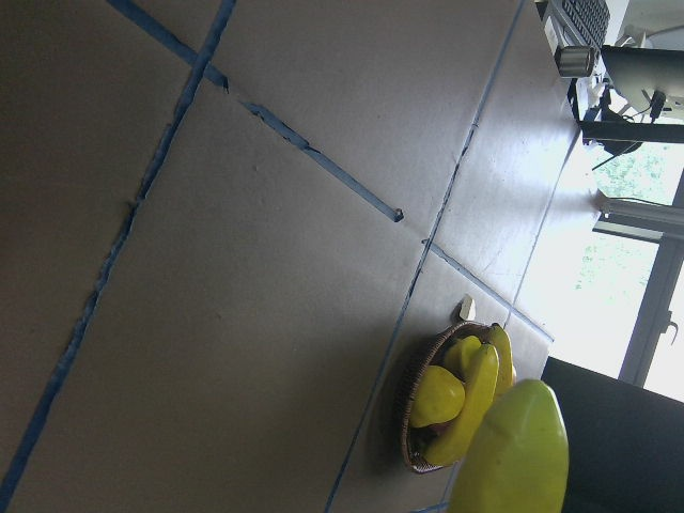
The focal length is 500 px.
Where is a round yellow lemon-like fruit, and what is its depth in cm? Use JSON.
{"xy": [440, 395], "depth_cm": 62.9}
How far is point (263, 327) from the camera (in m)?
0.453
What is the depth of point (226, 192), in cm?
38.6
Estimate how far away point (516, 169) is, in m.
0.823
